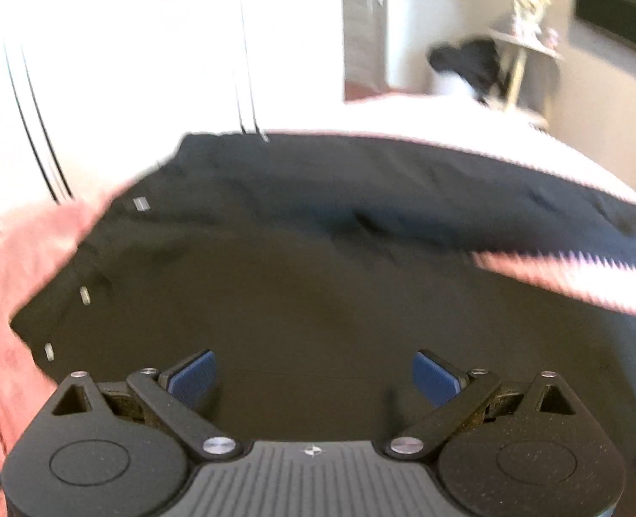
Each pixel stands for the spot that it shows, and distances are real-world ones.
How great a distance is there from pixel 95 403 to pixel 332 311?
0.568 feet

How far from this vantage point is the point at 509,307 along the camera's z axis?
21.5 centimetres

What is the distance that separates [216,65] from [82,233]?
3.484 ft

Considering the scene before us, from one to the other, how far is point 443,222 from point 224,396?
0.744 feet

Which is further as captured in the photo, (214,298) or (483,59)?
(483,59)

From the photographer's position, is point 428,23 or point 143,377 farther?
point 428,23

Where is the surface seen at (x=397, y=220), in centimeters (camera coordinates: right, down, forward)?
(7.1, -3.4, 27.5)

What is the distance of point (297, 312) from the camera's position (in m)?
0.222

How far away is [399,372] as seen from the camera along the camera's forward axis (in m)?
0.188

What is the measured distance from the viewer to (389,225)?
27.7 cm

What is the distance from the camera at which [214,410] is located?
17.2cm

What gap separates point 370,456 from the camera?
55 mm

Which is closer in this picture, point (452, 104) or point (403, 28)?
point (452, 104)

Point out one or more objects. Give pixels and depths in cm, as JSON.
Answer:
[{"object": "black pants", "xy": [309, 266], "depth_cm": 25.1}, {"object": "small side table", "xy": [522, 52], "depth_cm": 108.9}]

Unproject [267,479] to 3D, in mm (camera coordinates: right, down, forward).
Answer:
(-9, 41, 48)

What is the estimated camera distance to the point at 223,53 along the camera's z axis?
1066 mm

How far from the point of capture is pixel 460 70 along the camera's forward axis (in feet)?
4.887

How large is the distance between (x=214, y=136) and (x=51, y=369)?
36.3cm
